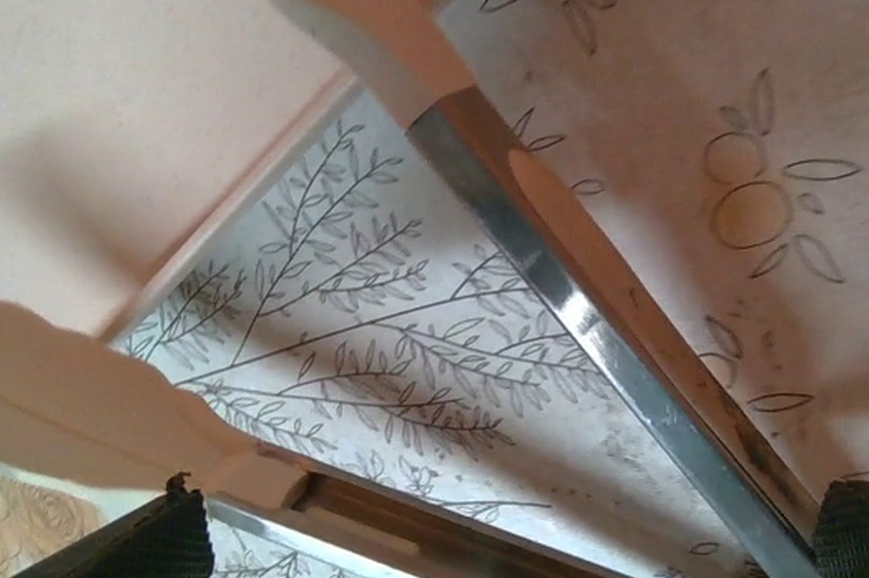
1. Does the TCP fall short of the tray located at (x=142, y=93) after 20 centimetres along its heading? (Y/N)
N
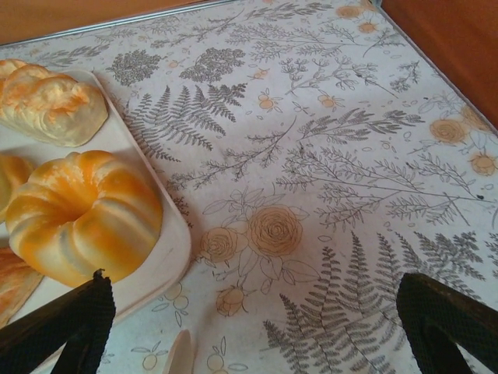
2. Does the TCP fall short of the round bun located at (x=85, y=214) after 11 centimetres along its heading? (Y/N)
N
